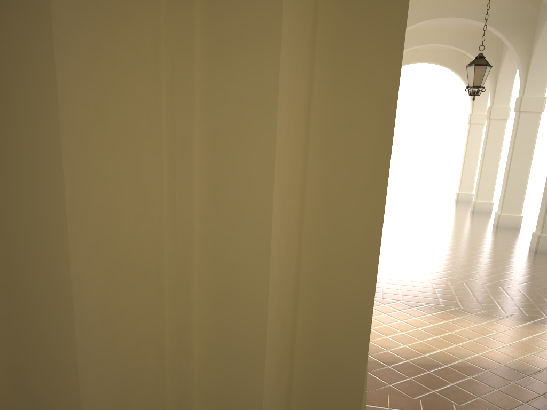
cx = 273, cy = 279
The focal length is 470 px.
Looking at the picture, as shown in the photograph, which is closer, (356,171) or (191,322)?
(191,322)

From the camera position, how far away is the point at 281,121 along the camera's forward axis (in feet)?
5.75

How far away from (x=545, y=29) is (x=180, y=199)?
1537 centimetres

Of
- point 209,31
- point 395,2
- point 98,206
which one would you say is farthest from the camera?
point 395,2

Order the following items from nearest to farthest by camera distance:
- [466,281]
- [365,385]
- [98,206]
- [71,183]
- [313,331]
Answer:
1. [71,183]
2. [98,206]
3. [313,331]
4. [365,385]
5. [466,281]

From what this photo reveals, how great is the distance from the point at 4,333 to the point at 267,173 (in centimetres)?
101

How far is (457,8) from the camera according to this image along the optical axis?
45.5ft

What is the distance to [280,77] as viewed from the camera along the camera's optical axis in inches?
65.0

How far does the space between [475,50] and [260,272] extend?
19221 mm

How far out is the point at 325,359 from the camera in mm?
2975

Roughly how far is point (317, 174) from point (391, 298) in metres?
5.09

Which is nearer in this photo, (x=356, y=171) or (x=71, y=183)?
(x=71, y=183)

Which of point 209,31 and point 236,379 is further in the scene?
point 236,379

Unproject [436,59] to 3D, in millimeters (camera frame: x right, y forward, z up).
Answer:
(7324, 21064, 9915)

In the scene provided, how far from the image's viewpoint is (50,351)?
1211 mm

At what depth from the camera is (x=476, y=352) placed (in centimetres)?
560

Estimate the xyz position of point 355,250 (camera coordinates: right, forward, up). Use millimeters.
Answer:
(482, 2750, 173)

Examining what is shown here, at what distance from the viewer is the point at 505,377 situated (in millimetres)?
4989

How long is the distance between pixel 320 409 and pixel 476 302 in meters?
5.26

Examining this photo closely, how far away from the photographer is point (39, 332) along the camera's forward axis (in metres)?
1.20

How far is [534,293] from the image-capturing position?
811 centimetres

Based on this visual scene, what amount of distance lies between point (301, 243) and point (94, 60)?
1.69m

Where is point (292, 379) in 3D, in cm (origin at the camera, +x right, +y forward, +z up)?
(12, 297, -64)
